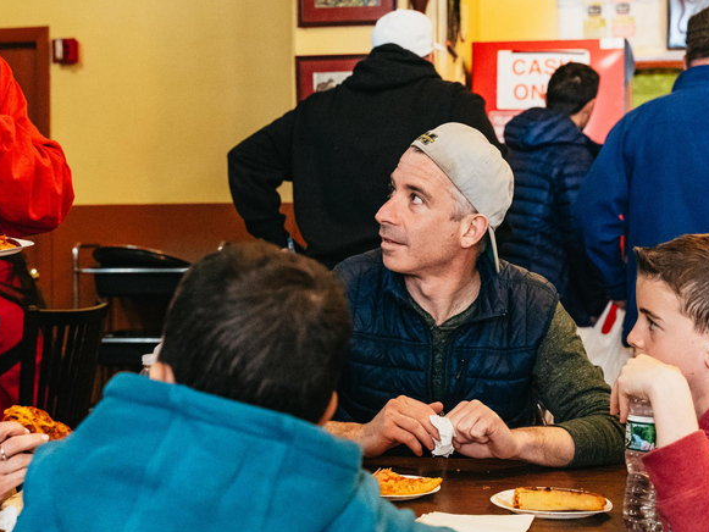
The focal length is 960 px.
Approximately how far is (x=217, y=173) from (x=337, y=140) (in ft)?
7.74

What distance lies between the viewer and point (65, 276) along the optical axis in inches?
216

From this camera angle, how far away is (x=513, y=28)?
6.81 m

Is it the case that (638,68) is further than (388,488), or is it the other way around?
(638,68)

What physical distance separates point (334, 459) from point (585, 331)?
3199 mm

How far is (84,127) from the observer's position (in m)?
5.50

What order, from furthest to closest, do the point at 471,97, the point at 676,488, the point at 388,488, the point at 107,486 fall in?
1. the point at 471,97
2. the point at 388,488
3. the point at 676,488
4. the point at 107,486

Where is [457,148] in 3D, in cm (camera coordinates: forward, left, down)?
(211, -23, -26)

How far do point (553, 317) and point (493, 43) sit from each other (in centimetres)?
375

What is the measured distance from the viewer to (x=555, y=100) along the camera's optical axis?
4.14 m

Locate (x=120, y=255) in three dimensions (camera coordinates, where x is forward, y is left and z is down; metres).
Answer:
(5.01, 1.22, -0.05)

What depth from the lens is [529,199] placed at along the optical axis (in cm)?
383

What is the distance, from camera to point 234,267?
2.94 feet

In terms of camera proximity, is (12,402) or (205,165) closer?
(12,402)

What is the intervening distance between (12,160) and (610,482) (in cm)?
146

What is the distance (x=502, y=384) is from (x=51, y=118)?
4.15m

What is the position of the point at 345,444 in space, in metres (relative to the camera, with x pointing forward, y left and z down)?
(0.89, 0.01, 0.17)

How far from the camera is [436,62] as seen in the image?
4.56 metres

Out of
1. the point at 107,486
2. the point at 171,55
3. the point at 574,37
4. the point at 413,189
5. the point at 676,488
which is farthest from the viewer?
the point at 574,37

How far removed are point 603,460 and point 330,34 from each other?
2.95 m

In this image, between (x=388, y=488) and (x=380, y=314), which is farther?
(x=380, y=314)

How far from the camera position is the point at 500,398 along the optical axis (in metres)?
2.11

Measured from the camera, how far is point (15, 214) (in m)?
2.29
